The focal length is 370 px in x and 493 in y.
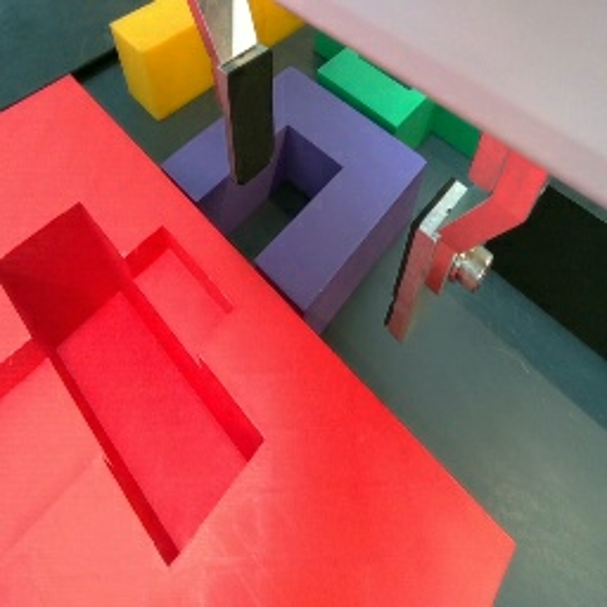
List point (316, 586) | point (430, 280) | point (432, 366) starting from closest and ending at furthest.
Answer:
point (316, 586) → point (430, 280) → point (432, 366)

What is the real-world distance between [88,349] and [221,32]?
11.9cm

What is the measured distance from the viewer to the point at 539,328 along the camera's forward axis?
189 millimetres

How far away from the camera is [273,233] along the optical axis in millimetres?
211

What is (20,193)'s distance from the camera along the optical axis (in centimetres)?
14.5

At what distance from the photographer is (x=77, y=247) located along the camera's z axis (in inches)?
6.01

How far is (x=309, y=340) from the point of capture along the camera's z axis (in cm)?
12.0

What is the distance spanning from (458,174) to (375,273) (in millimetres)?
88

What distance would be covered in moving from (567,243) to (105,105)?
28.8cm

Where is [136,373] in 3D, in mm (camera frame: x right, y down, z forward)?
(-71, 22, 164)

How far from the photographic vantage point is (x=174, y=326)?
0.435 ft

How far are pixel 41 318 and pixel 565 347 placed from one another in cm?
24.5

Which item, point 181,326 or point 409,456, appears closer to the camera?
point 409,456

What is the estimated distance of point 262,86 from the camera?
0.549ft

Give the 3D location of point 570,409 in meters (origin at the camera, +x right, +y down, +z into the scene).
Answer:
(0.127, 0.036, 0.170)

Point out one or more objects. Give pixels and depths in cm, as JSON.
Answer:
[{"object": "yellow bar", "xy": [157, 53], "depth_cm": 23.0}, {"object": "board", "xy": [285, 451], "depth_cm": 10.5}, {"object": "green block", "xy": [373, 96], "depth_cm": 22.1}]

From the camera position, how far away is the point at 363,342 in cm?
18.3
